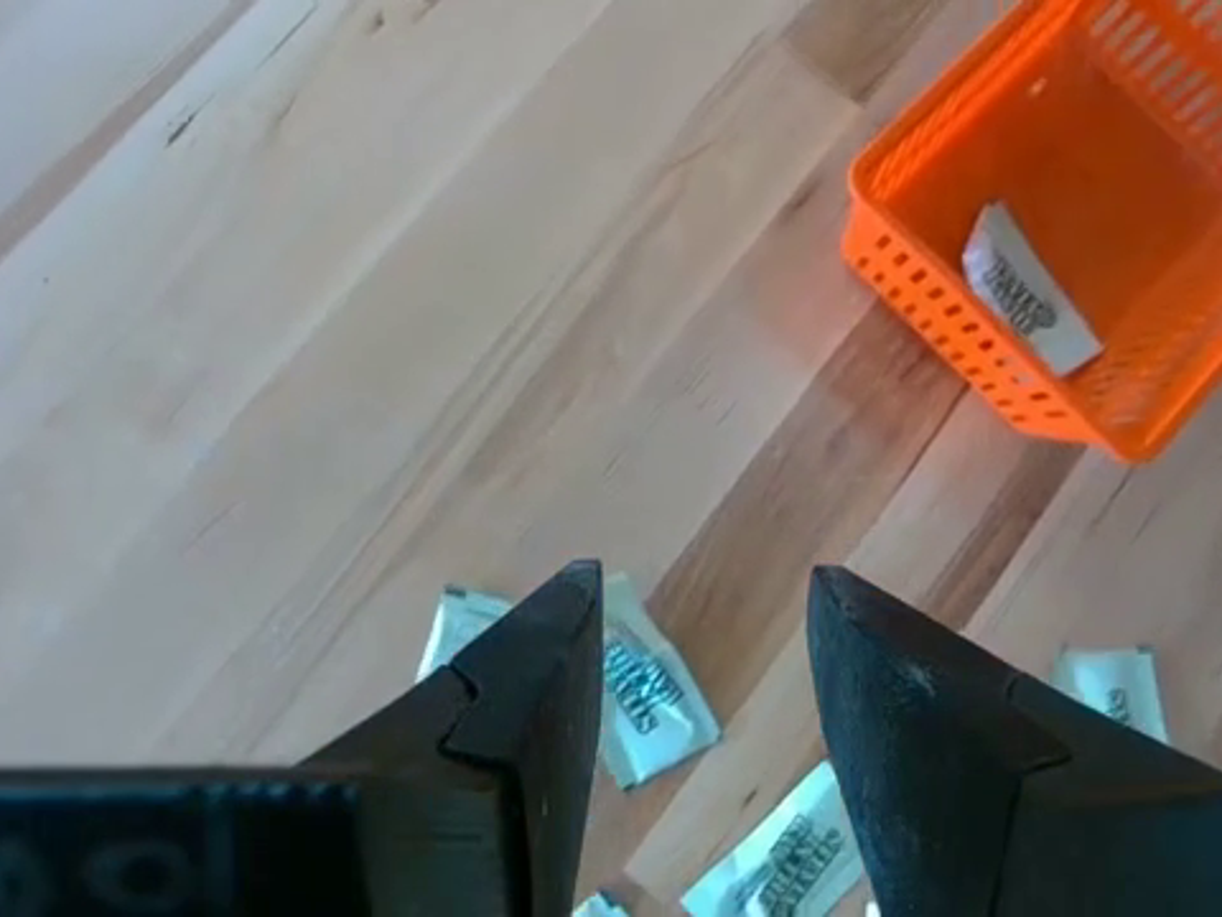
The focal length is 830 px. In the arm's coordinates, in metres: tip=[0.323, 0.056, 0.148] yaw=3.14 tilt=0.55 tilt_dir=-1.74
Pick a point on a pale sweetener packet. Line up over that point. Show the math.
Pale sweetener packet: pixel (1103, 676)
Spot straight below the gripper: (628, 620)
Error right in the image: about 0.156 m
Error up in the image: about -0.020 m
Image right, in the arm's axes = (cos(yaw), sin(yaw)) = (cos(3.14), sin(3.14)) = (-1.000, 0.002)
Image up, in the arm's axes = (-sin(yaw), cos(yaw)) = (-0.002, -1.000)
Move = error right * image right + error up * image up = 0.156 * (-1.000, 0.002) + (-0.020) * (-0.002, -1.000) = (-0.156, 0.020) m
Target = tip + move = (0.323, 0.056) + (-0.156, 0.020) = (0.167, 0.076) m
Distance to move = sqrt((-0.156)^2 + 0.020^2) = 0.157 m
Lined up already (within 0.02 m)? 0.157 >= 0.02, so no
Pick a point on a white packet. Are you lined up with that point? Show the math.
White packet: pixel (1006, 276)
Spot straight below the gripper: (628, 620)
Error right in the image: about 0.126 m
Error up in the image: about 0.111 m
Image right, in the arm's axes = (cos(yaw), sin(yaw)) = (cos(3.14), sin(3.14)) = (-1.000, 0.002)
Image up, in the arm's axes = (-sin(yaw), cos(yaw)) = (-0.002, -1.000)
Move = error right * image right + error up * image up = 0.126 * (-1.000, 0.002) + 0.111 * (-0.002, -1.000) = (-0.126, -0.111) m
Target = tip + move = (0.323, 0.056) + (-0.126, -0.111) = (0.197, -0.055) m
Distance to move = sqrt((-0.126)^2 + (-0.111)^2) = 0.168 m
Lined up (within 0.02 m)? 0.168 >= 0.02, so no
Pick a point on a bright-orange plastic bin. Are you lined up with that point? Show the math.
Bright-orange plastic bin: pixel (1187, 131)
Spot straight below the gripper: (628, 620)
Error right in the image: about 0.198 m
Error up in the image: about 0.168 m
Image right, in the arm's axes = (cos(yaw), sin(yaw)) = (cos(3.14), sin(3.14)) = (-1.000, 0.002)
Image up, in the arm's axes = (-sin(yaw), cos(yaw)) = (-0.002, -1.000)
Move = error right * image right + error up * image up = 0.198 * (-1.000, 0.002) + 0.168 * (-0.002, -1.000) = (-0.198, -0.168) m
Target = tip + move = (0.323, 0.056) + (-0.198, -0.168) = (0.125, -0.112) m
Distance to move = sqrt((-0.198)^2 + (-0.168)^2) = 0.260 m
Lined up (within 0.02 m)? 0.260 >= 0.02, so no
